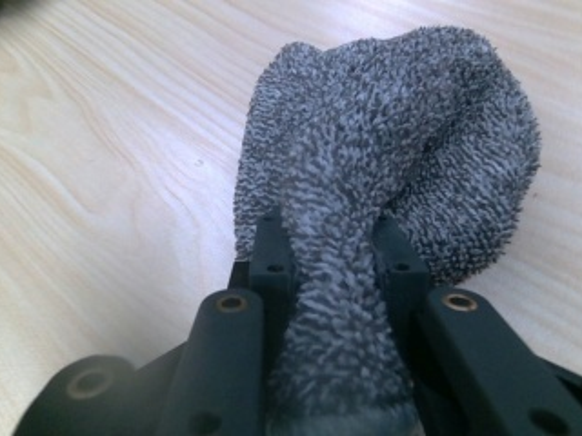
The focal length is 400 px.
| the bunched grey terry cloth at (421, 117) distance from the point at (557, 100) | 0.113 metres. |
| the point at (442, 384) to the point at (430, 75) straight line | 0.073 metres. |
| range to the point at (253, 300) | 0.071 metres. |
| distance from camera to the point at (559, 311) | 0.133 metres. |
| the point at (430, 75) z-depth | 0.098 metres. |
